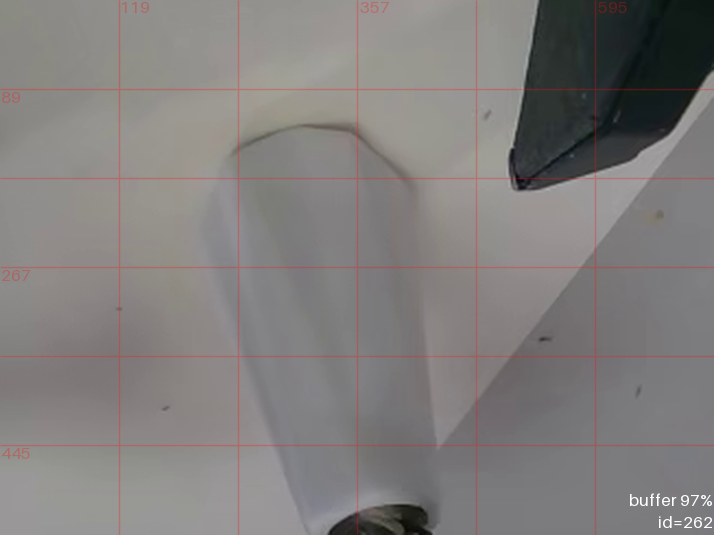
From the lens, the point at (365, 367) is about 27.7 cm away.
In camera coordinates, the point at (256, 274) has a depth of 30.7 cm.
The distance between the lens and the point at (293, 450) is 27.5 cm.
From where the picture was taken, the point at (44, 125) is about 30.5 cm away.
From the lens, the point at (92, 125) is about 31.1 cm away.
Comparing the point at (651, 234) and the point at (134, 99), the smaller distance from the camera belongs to the point at (134, 99).
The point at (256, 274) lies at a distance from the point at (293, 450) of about 6.6 cm.
